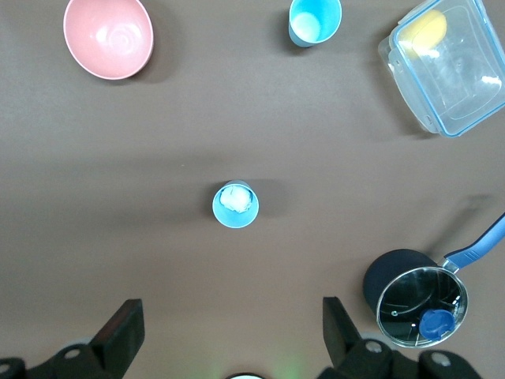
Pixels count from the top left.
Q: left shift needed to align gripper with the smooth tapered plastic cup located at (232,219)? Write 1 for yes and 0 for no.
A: 1
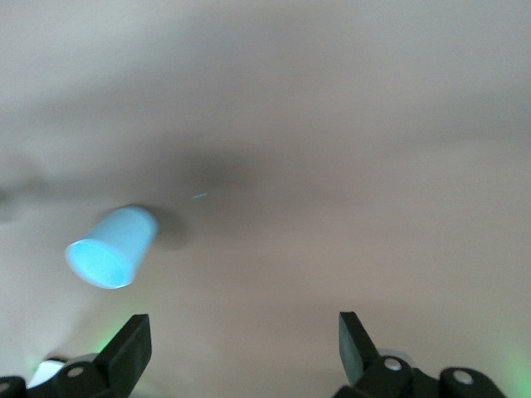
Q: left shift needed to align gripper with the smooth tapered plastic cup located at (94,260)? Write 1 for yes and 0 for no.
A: 1
